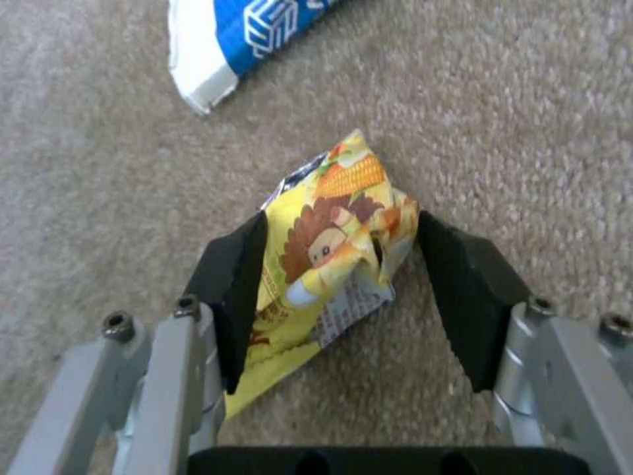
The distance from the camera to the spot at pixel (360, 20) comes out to 8.2 inches.
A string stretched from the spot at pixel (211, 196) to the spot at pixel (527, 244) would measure 6.9 inches.
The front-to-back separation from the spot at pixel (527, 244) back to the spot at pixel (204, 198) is 2.3 inches.
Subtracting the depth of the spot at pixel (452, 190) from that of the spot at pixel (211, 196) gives 1.6 inches.
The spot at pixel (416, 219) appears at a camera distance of 5.3 inches.
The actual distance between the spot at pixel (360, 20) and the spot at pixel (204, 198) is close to 5.3 inches.
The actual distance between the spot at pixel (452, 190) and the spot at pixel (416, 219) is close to 1.6 inches.
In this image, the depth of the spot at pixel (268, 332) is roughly 5.3 inches.
